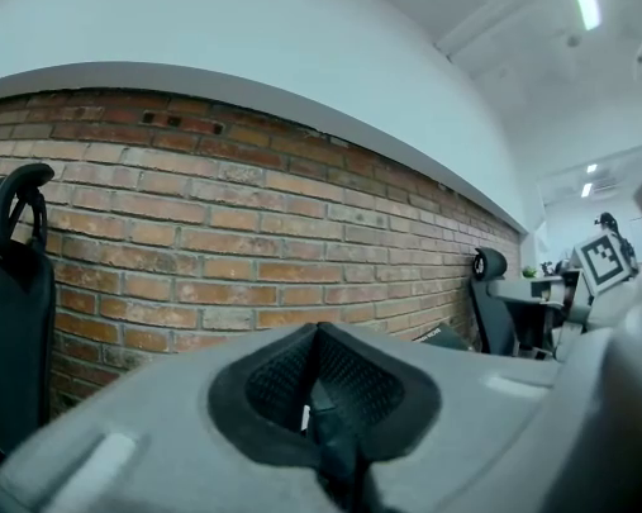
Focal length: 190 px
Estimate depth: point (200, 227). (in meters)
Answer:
Looks like 0.386 meters.
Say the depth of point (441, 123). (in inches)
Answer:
Estimated at 23.7 inches.
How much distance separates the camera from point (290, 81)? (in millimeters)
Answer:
Its depth is about 327 millimeters.
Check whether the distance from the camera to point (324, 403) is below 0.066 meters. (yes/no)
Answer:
No.
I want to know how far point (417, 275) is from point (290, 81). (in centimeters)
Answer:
Somewhere around 74.6 centimeters.
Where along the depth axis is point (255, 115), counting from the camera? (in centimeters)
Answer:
I'd say 43.4 centimeters.
